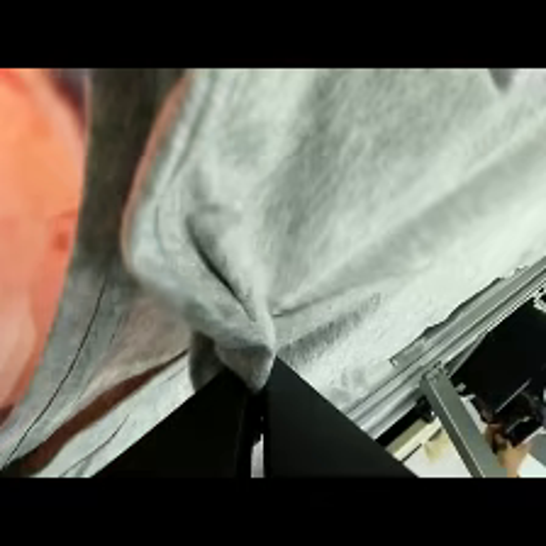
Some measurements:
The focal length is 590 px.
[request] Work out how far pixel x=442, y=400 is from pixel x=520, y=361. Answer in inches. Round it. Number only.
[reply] 6
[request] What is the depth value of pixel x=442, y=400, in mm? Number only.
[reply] 621
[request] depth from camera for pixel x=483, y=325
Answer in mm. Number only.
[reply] 696
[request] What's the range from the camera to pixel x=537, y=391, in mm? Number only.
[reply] 713
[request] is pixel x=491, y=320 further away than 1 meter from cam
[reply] no
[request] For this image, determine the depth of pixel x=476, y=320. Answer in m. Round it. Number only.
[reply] 0.69
